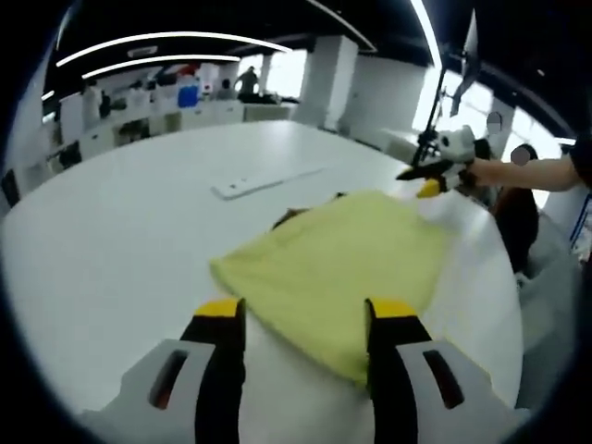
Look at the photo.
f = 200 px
The estimated distance from the surface at (x=414, y=205) to the surface at (x=349, y=122) is 180.6 inches.
From the lens, the surface at (x=349, y=122) is about 169.0 inches away.
Of the surface at (x=373, y=194) and the surface at (x=322, y=62), the shallower in depth is the surface at (x=373, y=194).
The range from the camera to the surface at (x=414, y=205) is 16.3 inches.
Seen from the camera, the surface at (x=235, y=194) lies at a depth of 12.5 inches.
The depth of the surface at (x=209, y=274) is 7.3 inches.
The surface at (x=363, y=57) is at a depth of 139.0 inches.
